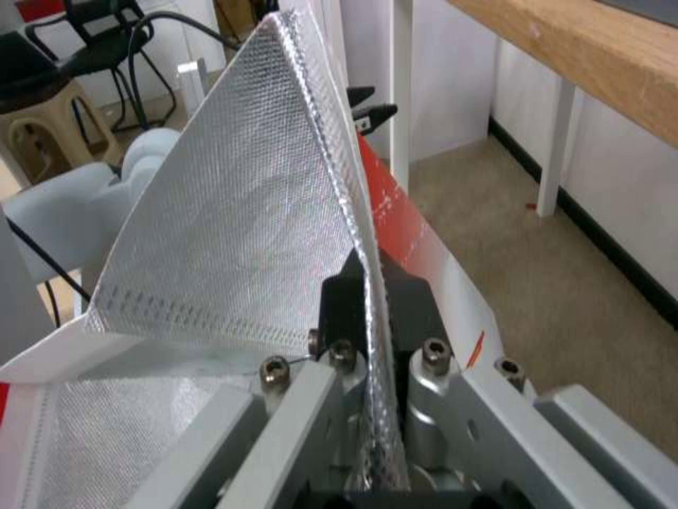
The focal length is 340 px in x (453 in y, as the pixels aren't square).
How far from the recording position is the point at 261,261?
6.86 inches

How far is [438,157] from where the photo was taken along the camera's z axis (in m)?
1.519

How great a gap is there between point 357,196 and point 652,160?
108.4 centimetres

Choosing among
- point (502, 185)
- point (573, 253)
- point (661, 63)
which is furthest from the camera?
point (502, 185)

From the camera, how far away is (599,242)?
3.484 ft

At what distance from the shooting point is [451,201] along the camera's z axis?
4.367 ft

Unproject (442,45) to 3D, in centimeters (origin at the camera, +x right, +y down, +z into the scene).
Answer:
(38.4, -59.9, 130.8)

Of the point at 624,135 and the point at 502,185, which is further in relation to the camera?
the point at 502,185

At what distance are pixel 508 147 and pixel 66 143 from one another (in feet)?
6.253

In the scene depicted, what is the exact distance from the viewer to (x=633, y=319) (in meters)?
0.909

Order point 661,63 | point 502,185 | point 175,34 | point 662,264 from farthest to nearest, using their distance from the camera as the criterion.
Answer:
point 175,34 > point 502,185 > point 662,264 > point 661,63

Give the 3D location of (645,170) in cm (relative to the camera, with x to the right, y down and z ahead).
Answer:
(78.2, -16.2, 87.6)

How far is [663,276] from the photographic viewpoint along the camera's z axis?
890 millimetres

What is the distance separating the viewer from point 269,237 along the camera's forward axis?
17.1cm

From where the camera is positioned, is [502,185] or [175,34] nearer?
[502,185]

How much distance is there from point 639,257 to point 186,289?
1.193 metres

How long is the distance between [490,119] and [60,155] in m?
1.985

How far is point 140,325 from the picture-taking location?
176mm

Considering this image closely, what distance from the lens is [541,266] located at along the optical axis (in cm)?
106.9

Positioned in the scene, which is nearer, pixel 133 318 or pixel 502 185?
pixel 133 318

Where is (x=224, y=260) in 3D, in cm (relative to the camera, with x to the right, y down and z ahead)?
(-5.9, 0.2, 17.4)

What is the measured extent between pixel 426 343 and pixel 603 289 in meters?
1.150

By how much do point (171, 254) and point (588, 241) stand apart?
1269mm
